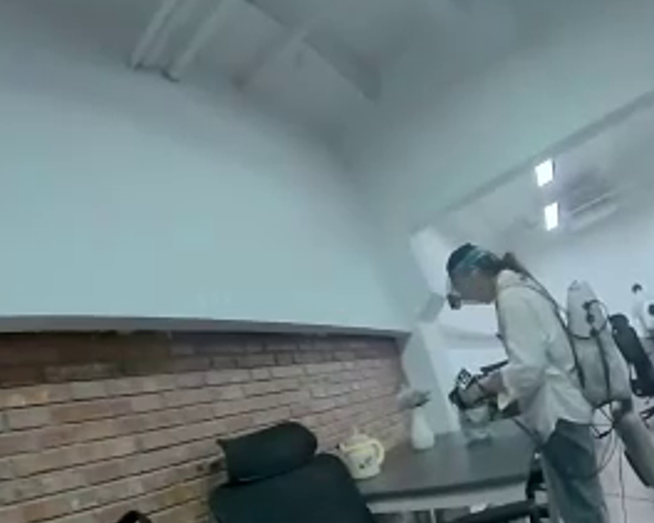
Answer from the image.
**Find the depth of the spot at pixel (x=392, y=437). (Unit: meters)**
Roughly 2.061 m.

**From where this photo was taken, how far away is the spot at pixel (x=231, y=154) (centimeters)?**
I'd say 181.9 cm.

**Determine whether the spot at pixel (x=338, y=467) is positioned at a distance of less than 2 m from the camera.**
Yes.

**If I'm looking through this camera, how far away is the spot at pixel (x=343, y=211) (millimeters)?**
Depth: 2591 mm.

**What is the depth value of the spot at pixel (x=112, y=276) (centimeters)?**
Roughly 91.7 cm from the viewpoint.

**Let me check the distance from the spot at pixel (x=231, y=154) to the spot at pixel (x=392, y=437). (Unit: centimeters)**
The distance is about 171.5 cm.

